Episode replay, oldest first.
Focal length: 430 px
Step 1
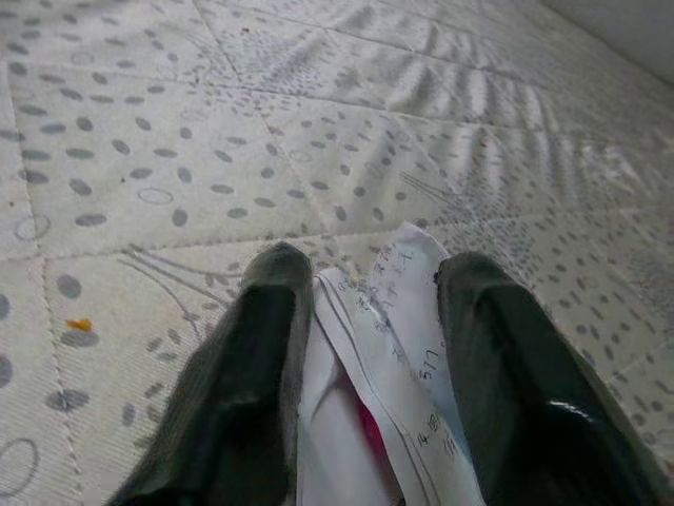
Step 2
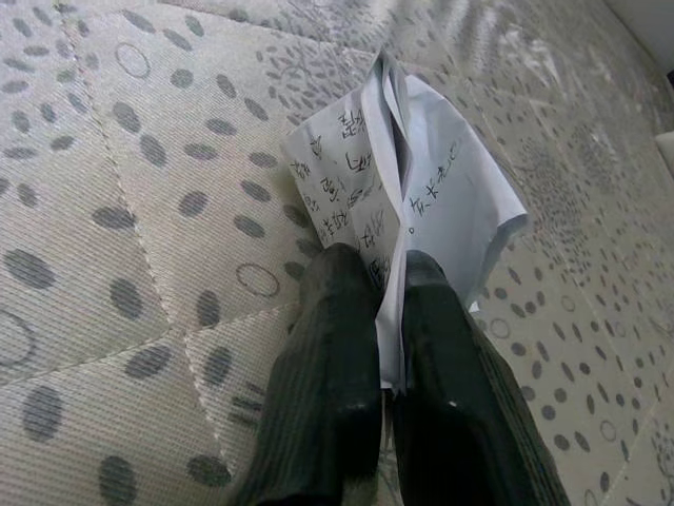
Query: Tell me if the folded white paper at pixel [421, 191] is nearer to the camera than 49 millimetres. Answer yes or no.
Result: No.
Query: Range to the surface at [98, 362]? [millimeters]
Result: 81 millimetres.
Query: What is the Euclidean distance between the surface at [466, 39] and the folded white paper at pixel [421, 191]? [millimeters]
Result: That's roughly 231 millimetres.
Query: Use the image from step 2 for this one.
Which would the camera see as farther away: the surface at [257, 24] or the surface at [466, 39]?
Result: That's the surface at [466, 39].
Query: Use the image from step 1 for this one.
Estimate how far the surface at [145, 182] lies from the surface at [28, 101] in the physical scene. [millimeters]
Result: 57 millimetres
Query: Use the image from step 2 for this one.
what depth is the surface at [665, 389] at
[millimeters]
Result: 241 millimetres from the camera.
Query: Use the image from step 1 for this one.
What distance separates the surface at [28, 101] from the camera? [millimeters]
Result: Depth: 167 millimetres.
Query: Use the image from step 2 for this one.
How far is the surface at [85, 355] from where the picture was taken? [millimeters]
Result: Depth: 81 millimetres.
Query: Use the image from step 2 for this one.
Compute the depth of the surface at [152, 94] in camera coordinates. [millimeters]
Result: Roughly 115 millimetres.
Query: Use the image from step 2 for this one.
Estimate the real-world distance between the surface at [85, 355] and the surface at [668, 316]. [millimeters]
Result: Estimated: 365 millimetres.
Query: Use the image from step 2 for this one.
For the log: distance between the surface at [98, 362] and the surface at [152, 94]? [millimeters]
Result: I get 72 millimetres.
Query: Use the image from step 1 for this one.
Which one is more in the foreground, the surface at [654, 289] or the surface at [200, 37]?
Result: The surface at [200, 37] is in front.
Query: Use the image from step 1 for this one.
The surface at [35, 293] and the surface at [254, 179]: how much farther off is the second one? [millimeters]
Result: Just about 68 millimetres.
